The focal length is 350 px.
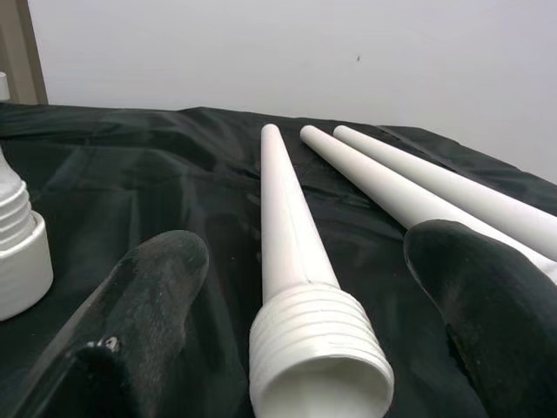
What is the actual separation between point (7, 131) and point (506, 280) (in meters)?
0.440

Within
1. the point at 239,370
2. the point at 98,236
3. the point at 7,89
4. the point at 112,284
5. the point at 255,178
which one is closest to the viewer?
the point at 112,284

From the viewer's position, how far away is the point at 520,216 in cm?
24.0

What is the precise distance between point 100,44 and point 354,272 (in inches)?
21.08

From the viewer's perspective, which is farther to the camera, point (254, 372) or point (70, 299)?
point (70, 299)

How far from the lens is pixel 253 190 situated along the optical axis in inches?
11.98

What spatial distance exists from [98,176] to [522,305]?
297mm

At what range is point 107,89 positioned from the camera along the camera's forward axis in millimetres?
558

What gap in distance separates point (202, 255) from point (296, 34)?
571 mm

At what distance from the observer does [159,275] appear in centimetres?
7.0

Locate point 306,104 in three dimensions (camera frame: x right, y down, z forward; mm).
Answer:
(49, -179, 631)

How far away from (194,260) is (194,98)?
0.543 m

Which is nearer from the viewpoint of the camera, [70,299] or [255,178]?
[70,299]

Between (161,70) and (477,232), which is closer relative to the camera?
(477,232)

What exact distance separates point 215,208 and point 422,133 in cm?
47.9

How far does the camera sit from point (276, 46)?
1.911 ft

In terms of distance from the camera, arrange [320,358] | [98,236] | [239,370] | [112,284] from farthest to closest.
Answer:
[98,236] → [239,370] → [320,358] → [112,284]

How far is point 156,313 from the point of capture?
0.219 feet

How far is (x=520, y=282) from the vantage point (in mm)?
66

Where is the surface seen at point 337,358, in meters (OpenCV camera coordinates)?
(0.016, 0.042, 0.097)

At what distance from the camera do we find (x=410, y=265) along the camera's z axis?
0.337 ft

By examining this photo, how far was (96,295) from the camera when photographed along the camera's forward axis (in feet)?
0.209

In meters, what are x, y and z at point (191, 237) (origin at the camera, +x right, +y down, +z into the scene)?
(-0.024, 0.009, 0.095)
